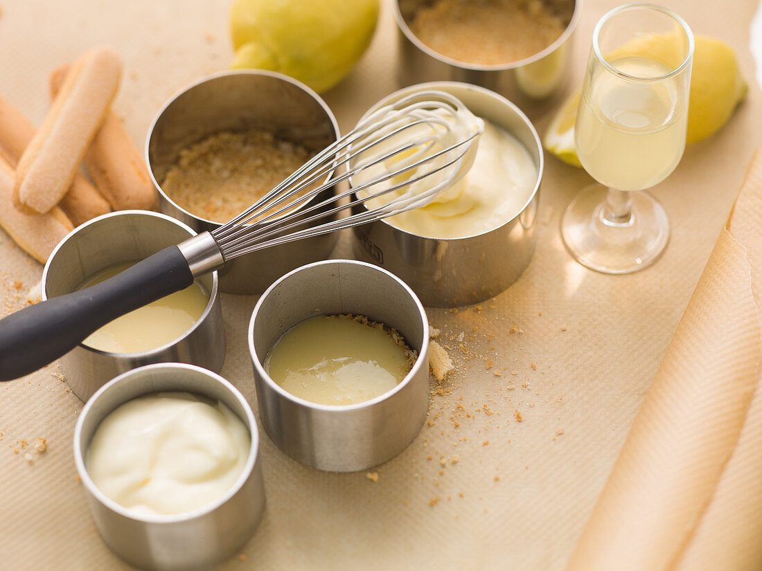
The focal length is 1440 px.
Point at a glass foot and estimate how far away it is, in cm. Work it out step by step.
Location: (614, 231)
Opposite edges: (561, 225), (668, 237)
Apparent span = sqrt((668 - 561)^2 + (237 - 225)^2) = 108 px
Real span ≈ 4.9 cm
Depth = focal length * real span / apparent span = 1440 * 4.9 / 108 = 65.3 cm
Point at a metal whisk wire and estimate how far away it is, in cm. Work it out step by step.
Location: (358, 161)
Opposite edges: (221, 248), (463, 109)
Apparent span = sqrt((463 - 221)^2 + (248 - 109)^2) = 279 px
Real span ≈ 11.6 cm
Depth = focal length * real span / apparent span = 1440 * 11.6 / 279 = 59.9 cm
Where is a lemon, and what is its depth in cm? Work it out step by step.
Location: (704, 90)
Opposite edges: (546, 132), (738, 68)
Apparent span = sqrt((738 - 546)^2 + (132 - 68)^2) = 202 px
Real span ≈ 9.2 cm
Depth = focal length * real span / apparent span = 1440 * 9.2 / 202 = 65.6 cm
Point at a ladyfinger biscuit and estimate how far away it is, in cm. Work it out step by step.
Location: (67, 130)
Opposite edges: (28, 206), (109, 50)
Apparent span = sqrt((109 - 28)^2 + (206 - 50)^2) = 176 px
Real span ≈ 7.8 cm
Depth = focal length * real span / apparent span = 1440 * 7.8 / 176 = 63.8 cm
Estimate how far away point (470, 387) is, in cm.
60.7
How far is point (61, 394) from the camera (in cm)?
60.3
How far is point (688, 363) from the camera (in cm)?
57.6
